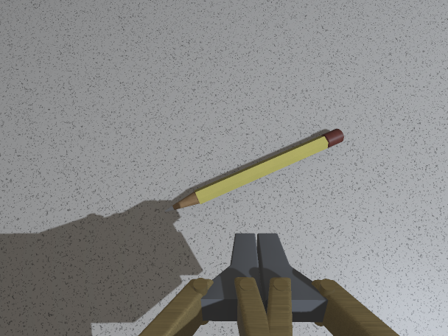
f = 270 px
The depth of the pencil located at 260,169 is 18.2 centimetres.
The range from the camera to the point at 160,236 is 17.8 centimetres.
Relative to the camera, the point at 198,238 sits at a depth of 17.8 centimetres.
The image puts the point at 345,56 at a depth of 22.1 centimetres.
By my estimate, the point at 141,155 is 19.4 centimetres from the camera.
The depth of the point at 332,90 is 21.1 centimetres.
